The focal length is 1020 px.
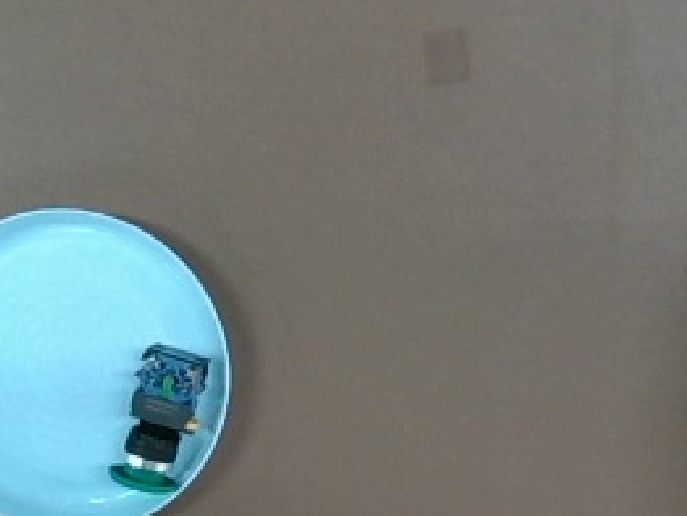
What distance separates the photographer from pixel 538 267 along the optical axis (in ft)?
1.881

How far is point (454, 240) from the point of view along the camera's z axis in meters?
0.575

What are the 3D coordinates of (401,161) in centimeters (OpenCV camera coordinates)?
(3.3, -5.3, 57.4)

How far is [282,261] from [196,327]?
62mm

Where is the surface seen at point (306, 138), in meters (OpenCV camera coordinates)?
(-0.020, -0.066, 0.576)

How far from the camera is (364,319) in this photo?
1.902ft

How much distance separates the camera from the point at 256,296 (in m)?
0.582

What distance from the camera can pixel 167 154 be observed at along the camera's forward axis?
58.0cm

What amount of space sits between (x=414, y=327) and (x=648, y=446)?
0.496 feet

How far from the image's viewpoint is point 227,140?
1.896ft

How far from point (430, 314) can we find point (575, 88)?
0.489 ft

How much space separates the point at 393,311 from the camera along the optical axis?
579mm

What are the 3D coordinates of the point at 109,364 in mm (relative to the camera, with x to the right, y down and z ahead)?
(-134, 61, 585)

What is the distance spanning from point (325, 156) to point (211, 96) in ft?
0.234

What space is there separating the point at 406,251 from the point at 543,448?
0.138 metres

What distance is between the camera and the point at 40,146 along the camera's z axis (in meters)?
0.583

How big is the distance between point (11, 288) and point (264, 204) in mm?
152

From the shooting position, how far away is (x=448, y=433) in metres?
0.581
